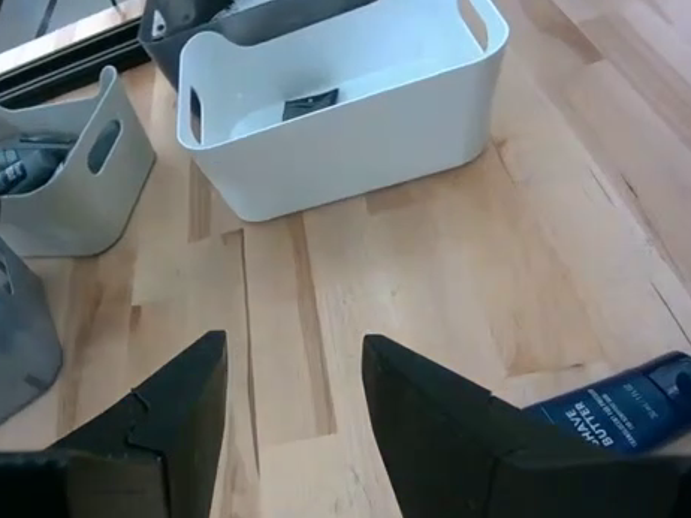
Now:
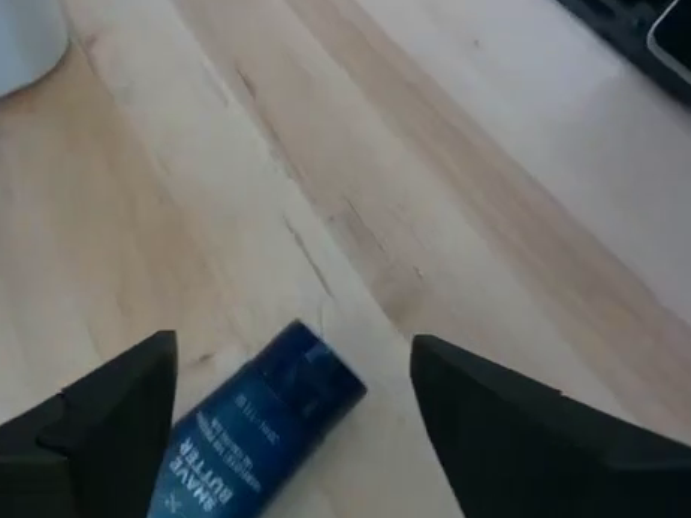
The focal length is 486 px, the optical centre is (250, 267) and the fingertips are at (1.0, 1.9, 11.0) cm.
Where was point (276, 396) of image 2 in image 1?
[659, 391]
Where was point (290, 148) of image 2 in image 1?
[668, 242]
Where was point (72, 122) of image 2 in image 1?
[484, 196]
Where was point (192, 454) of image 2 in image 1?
[585, 410]
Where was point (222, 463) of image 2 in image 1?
[609, 420]
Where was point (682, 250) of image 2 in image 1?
out of view
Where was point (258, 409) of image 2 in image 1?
[643, 395]
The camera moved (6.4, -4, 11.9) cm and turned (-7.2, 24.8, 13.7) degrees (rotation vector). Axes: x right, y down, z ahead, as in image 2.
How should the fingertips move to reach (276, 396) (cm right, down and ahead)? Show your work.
In image 1: (659, 391)
Lens distortion: small
With the camera's turn undone = (659, 391) rotated by (7.2, -24.8, -13.7) degrees = (388, 252)
Shift in y = 252 - 396 = -144 px
Pixels from centre = 252 - 267 = -15 px
Depth = (focal length * move down - pixels from centre * move ahead) / shift = (486 * (-4) - (-15) * 11.9) / (-144) = (-1944 - (-178.5)) / (-144) = -1765.5 / (-144) = 12.3 cm
Right of the camera = (x - centre x) * depth / focal length = (276 - 250) * 12.3 / 486 = 0.7 cm
Down from the camera = (y - centre y) * depth / focal length = (396 - 267) * 12.3 / 486 = 3.3 cm
From the fingertips = (right, down, depth) - fingertips = (0.7, 3.3, 12.3) - (1.0, 1.9, 11.0) = (-0.3, 1.4, 1.3) cm
Between the fingers? maybe
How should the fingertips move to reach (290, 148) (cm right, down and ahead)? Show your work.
In image 1: (668, 242)
Lens distortion: small
With the camera's turn undone = (668, 242) rotated by (7.2, -24.8, -13.7) degrees = (375, 134)
Shift in x = 375 - 290 = 85 px
Pixels from centre = 375 - 250 = 125 px
Depth = (focal length * move right - pixels from centre * move ahead) / shift = (486 * 6.4 - 125 * 11.9) / 85 = (3110.4 - 1487.5) / 85 = 1622.9 / 85 = 19.1 cm
Right of the camera = (x - centre x) * depth / focal length = (290 - 250) * 19.1 / 486 = 1.6 cm
Down from the camera = (y - centre y) * depth / focal length = (148 - 267) * 19.1 / 486 = -4.7 cm
From the fingertips = (right, down, depth) - fingertips = (1.6, -4.7, 19.1) - (1.0, 1.9, 11.0) = (0.6, -6.6, 8.1) cm
Between the fingers? no
